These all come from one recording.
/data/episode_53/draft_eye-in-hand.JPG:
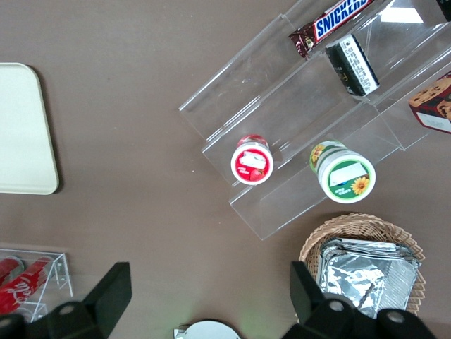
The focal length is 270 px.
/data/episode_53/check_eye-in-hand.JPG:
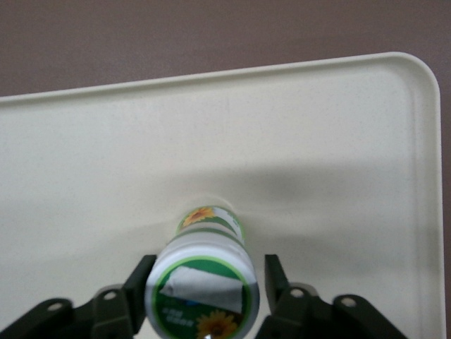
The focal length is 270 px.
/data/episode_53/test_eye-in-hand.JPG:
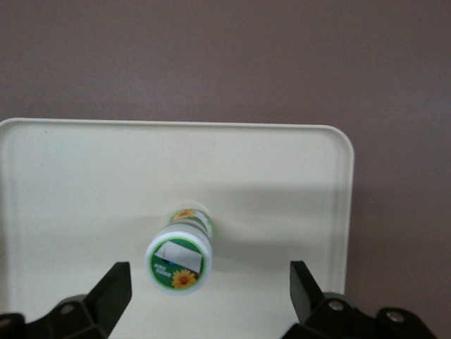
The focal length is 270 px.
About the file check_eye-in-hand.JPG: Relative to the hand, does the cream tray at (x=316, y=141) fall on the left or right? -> Right.
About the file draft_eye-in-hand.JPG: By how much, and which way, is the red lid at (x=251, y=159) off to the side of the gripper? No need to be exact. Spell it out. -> Right by four centimetres.
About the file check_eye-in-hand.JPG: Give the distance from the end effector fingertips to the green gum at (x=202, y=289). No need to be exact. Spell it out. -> Three centimetres.
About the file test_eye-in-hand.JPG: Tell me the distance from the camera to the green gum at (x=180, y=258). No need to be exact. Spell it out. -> Twenty-two centimetres.
